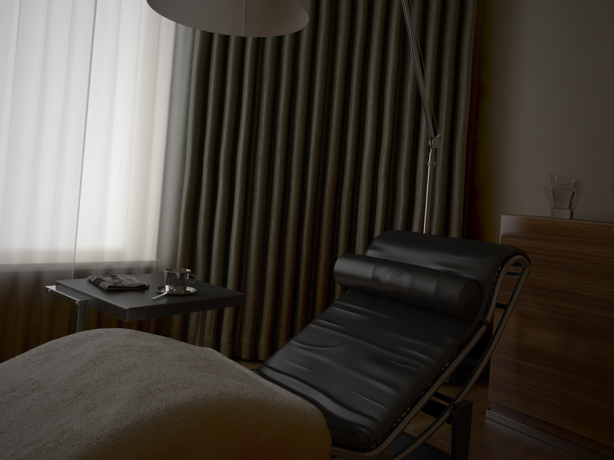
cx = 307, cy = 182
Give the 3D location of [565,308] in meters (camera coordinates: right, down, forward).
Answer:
(1.02, 0.50, 2.09)

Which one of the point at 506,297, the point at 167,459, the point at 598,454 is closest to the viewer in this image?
the point at 167,459

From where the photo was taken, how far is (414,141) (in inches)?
113

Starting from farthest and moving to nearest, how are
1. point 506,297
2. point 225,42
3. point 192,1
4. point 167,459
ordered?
point 225,42, point 506,297, point 192,1, point 167,459

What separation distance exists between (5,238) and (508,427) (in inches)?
92.7

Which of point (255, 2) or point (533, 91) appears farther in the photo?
point (533, 91)

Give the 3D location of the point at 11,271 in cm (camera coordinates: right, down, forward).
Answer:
(-136, 41, 245)

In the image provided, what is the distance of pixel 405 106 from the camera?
9.21ft

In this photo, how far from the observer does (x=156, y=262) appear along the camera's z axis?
2.87 meters

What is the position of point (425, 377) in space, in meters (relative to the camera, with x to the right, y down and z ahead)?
(0.33, 0.55, 1.50)

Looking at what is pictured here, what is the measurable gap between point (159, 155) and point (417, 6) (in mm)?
1599

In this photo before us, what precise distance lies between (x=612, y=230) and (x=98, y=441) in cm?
186

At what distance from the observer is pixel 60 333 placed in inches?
101

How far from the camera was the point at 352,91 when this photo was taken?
2.85m

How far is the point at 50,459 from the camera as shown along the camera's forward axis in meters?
0.89

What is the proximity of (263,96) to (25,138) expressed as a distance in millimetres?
1168

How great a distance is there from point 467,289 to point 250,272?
1.45 m

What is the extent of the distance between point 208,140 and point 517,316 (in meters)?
1.74

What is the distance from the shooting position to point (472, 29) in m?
2.77

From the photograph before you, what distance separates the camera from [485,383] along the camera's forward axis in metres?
2.77

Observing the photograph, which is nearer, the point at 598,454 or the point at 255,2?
the point at 255,2

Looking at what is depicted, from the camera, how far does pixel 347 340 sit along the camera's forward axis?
1762 millimetres
